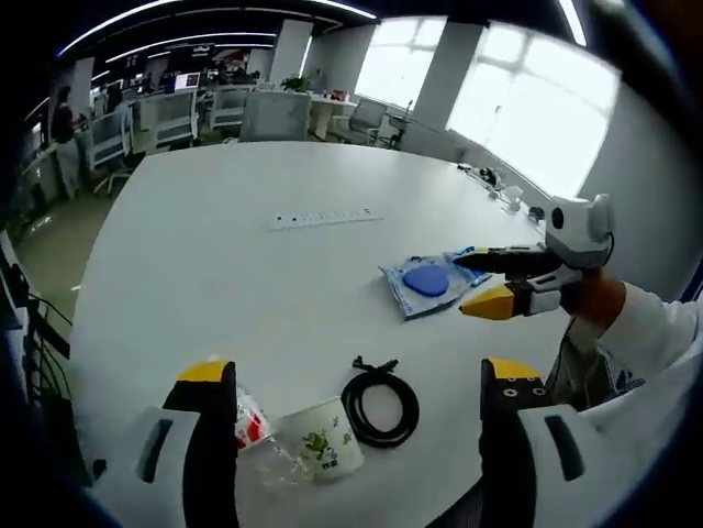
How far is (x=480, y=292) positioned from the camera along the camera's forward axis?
0.488m

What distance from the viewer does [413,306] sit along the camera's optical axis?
0.389 metres

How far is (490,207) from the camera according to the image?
3.295ft

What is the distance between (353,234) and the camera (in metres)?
0.507

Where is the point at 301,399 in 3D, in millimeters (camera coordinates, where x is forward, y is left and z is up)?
(241, 70, -168)

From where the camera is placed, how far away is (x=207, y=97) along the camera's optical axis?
178.4 centimetres

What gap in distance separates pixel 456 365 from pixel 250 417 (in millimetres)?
313

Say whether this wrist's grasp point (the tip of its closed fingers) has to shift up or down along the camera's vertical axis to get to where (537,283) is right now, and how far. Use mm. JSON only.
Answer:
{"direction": "up", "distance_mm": 30}

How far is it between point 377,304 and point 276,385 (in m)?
0.211

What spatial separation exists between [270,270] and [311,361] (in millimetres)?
173

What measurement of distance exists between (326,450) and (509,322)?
0.468 metres

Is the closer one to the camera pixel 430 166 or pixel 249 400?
pixel 249 400

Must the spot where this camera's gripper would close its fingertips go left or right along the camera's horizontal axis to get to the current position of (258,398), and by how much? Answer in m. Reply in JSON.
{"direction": "left", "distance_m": 0.118}

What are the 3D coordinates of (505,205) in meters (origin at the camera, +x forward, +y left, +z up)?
(1.171, -0.891, 0.342)

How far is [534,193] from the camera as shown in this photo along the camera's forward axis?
5.675ft

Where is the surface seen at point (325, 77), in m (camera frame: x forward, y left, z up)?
(4.253, 0.797, 4.436)

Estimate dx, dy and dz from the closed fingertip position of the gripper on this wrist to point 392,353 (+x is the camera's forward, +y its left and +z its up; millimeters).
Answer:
(199, -53, -86)

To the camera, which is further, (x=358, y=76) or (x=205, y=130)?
(x=358, y=76)

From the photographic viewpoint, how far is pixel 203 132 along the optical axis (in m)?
1.880

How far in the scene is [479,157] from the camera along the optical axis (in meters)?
2.157

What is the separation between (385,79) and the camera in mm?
3010

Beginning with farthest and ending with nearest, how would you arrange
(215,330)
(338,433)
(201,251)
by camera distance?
(201,251)
(215,330)
(338,433)

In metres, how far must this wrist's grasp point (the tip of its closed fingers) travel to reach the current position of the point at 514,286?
0.158

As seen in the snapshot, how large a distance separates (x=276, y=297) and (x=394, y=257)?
26.0cm

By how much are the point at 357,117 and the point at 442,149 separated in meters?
1.614

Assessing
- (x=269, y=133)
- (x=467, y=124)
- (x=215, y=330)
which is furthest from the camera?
(x=467, y=124)

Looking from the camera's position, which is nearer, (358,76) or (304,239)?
(304,239)
